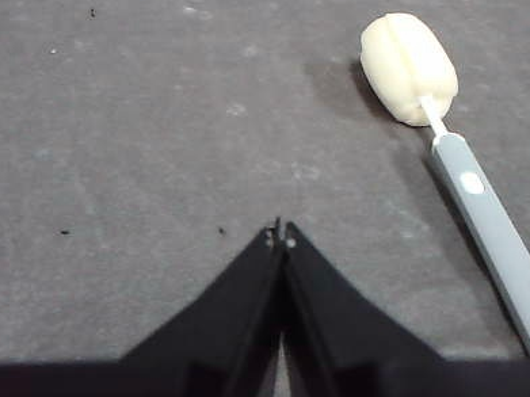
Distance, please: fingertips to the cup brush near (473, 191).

It measures 213 millimeters.

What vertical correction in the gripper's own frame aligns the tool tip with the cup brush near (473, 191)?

Shift 76 millimeters down.

